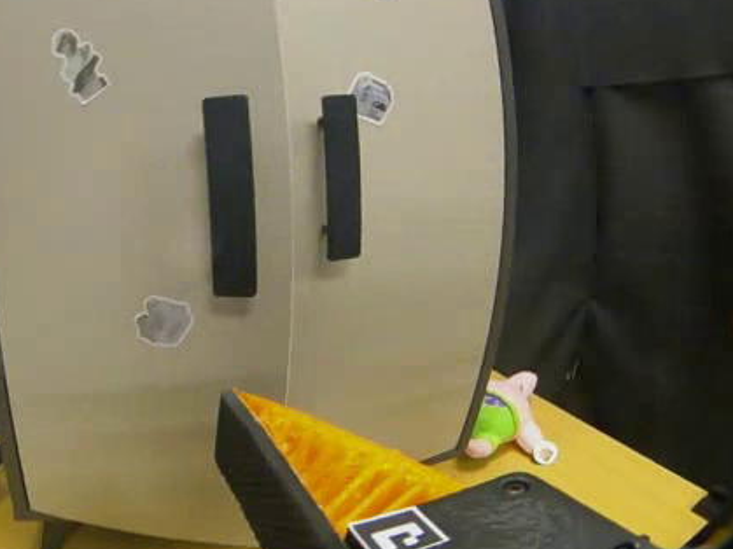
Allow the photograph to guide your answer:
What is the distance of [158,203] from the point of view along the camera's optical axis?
0.366 metres

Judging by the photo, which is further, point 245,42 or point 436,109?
point 436,109

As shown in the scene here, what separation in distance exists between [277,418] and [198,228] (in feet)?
0.848

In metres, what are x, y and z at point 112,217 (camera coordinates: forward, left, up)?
(0.366, 0.180, 0.045)

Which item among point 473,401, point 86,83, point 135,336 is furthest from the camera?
point 473,401

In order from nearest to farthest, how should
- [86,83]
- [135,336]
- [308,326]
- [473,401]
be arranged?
[86,83] → [135,336] → [308,326] → [473,401]

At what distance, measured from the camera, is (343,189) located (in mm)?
438

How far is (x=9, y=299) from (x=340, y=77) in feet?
1.117

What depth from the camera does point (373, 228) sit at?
1.601 feet

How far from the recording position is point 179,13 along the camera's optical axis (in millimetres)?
326

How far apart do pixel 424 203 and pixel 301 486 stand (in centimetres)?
42.1

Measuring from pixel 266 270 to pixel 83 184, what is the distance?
0.151m

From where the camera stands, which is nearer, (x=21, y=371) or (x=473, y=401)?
(x=21, y=371)

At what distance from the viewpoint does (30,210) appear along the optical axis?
13.99 inches

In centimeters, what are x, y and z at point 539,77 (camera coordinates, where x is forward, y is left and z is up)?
(116.9, -43.2, 44.7)

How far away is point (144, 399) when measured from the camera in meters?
0.417

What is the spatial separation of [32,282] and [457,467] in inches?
25.67

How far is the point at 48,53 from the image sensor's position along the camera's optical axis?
32.0 centimetres

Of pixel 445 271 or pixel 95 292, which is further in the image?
pixel 445 271

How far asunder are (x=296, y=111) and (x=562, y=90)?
3.279 ft

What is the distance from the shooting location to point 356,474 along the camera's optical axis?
0.119m

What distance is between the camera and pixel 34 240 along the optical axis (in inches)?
14.30

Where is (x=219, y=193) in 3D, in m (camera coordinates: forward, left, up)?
(0.362, 0.099, 0.062)
